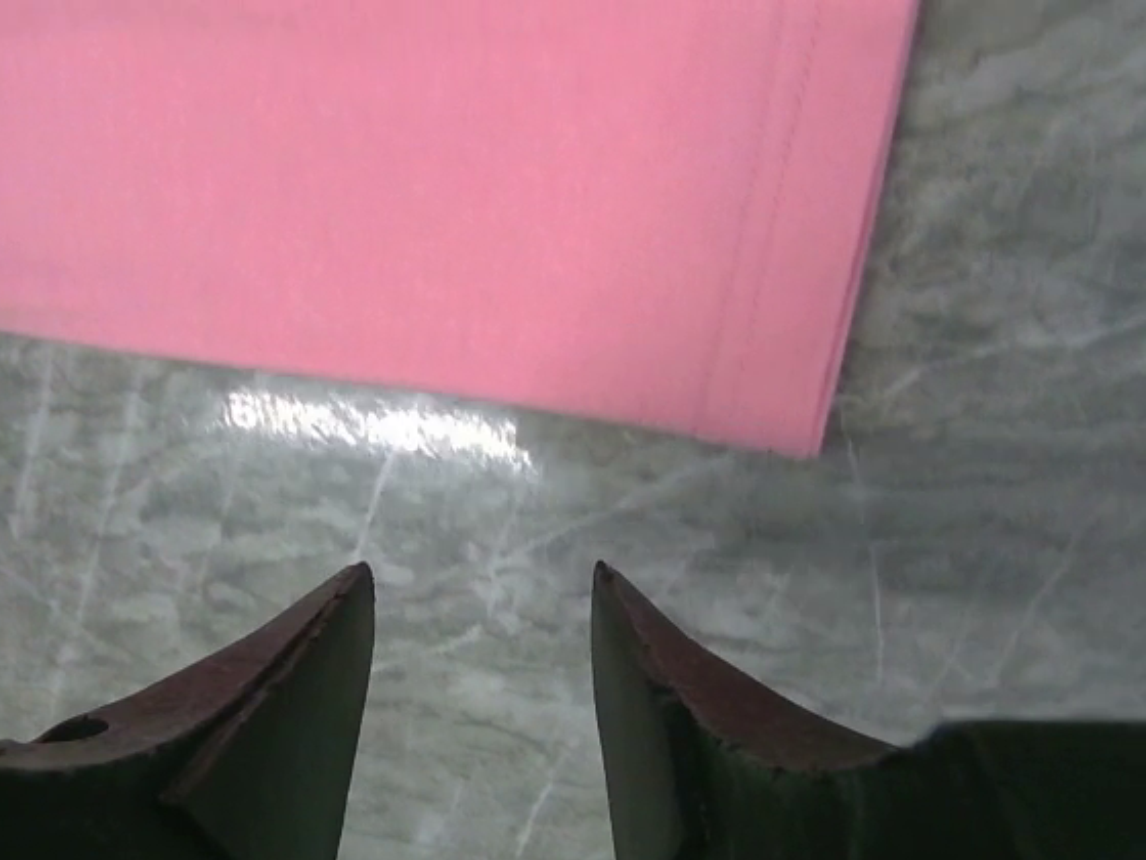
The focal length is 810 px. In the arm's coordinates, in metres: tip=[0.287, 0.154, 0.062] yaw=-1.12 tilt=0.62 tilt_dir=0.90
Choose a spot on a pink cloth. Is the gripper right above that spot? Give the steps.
Pink cloth: at (569, 205)
Where the gripper would land: (551, 497)
Gap right in the image ≈ 0.004 m
Gap up in the image ≈ 0.067 m
Image right, in the arm's axes = (cos(yaw), sin(yaw)) = (cos(-1.12), sin(-1.12)) = (0.436, -0.900)
Image up, in the arm's axes = (-sin(yaw), cos(yaw)) = (0.900, 0.436)
Move = gap right · image right + gap up · image up = 0.004 · (0.436, -0.900) + 0.067 · (0.900, 0.436) = (0.062, 0.026) m
Target = tip + move = (0.287, 0.154) + (0.062, 0.026) = (0.349, 0.180) m
Distance to move = √(0.062² + 0.026²) = 0.067 m
Lined up (within 0.02 m)? 0.067 ≥ 0.02, so no
